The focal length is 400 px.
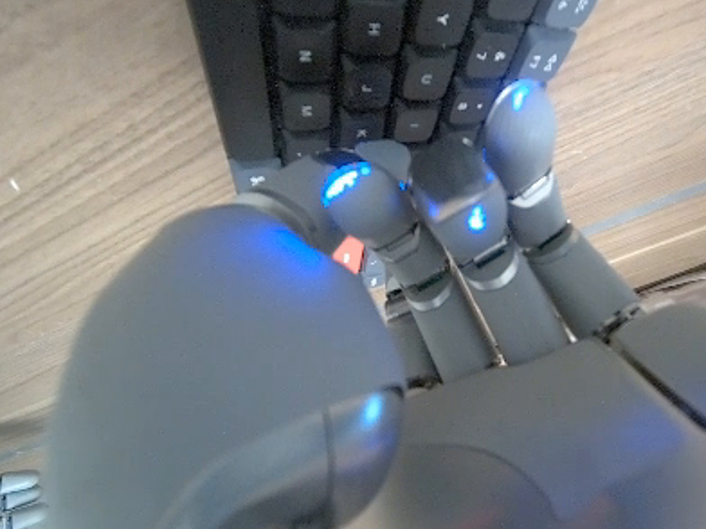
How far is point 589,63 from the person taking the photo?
0.502 feet

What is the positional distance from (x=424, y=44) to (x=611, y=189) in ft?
0.638

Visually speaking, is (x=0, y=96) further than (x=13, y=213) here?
No

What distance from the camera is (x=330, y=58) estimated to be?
121mm

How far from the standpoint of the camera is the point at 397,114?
5.49 inches

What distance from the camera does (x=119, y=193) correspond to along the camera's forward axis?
187 millimetres

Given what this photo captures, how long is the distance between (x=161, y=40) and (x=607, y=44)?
160mm

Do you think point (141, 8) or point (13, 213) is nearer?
point (141, 8)

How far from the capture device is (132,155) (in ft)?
0.560

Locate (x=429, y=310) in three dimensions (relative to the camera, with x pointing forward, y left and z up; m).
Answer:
(0.107, -0.021, -0.011)

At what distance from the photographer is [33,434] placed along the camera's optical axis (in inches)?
19.01

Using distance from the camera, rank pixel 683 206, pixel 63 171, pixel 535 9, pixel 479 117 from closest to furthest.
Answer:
pixel 535 9 < pixel 479 117 < pixel 63 171 < pixel 683 206

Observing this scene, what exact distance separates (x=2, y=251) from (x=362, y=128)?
17.5 cm

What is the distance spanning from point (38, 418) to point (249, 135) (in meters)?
0.430

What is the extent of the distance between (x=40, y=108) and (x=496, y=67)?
14.8 cm

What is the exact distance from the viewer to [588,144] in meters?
0.198

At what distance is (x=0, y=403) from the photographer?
386mm

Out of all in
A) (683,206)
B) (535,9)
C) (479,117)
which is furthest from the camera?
(683,206)

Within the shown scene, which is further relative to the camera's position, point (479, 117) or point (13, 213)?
point (13, 213)

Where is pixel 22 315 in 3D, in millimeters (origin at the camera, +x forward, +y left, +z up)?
(264, 182, -27)

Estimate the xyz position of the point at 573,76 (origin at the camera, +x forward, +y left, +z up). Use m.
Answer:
(0.158, -0.095, 0.074)

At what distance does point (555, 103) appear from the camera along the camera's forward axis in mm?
171
